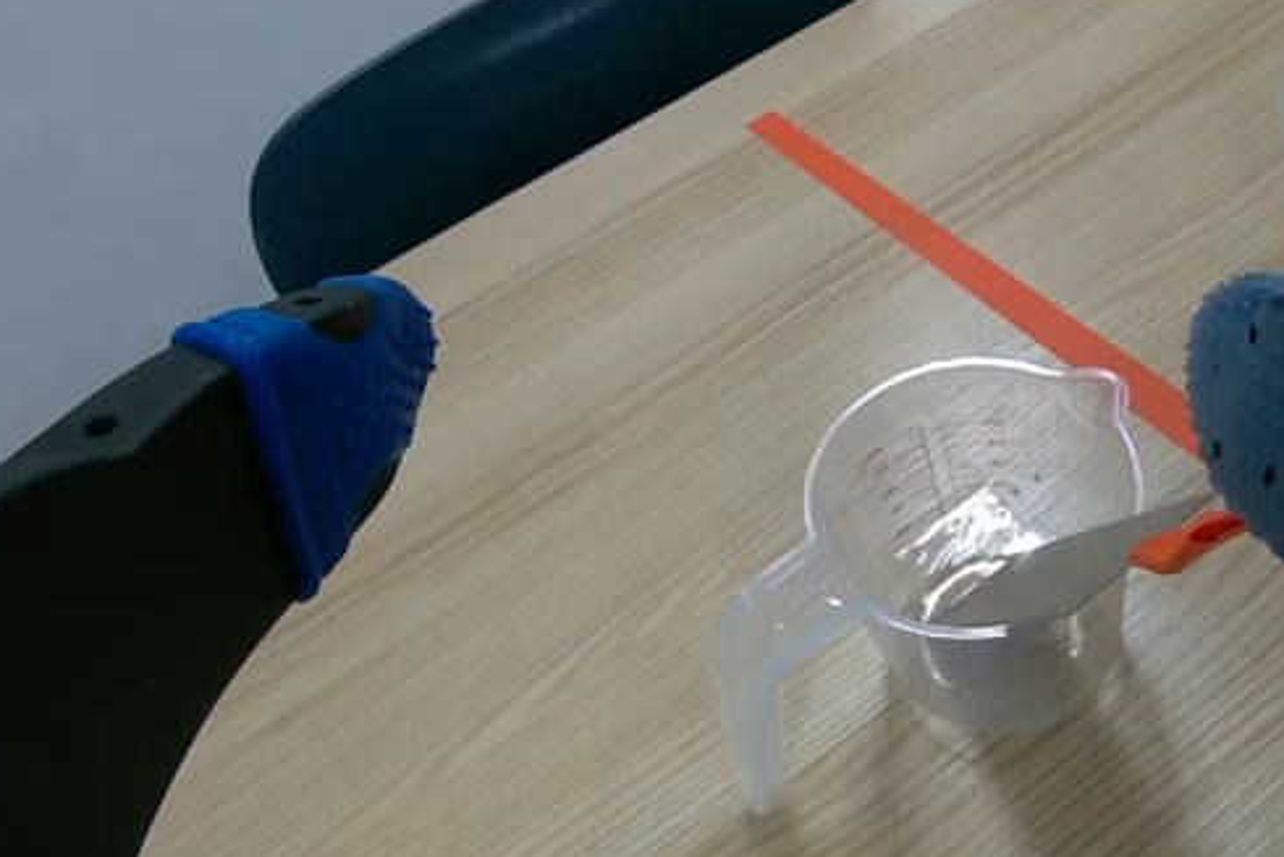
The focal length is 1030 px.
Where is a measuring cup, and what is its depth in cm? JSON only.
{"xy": [968, 462], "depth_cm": 33.5}
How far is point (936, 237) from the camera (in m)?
0.492
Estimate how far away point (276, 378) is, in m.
0.090
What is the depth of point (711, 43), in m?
0.686
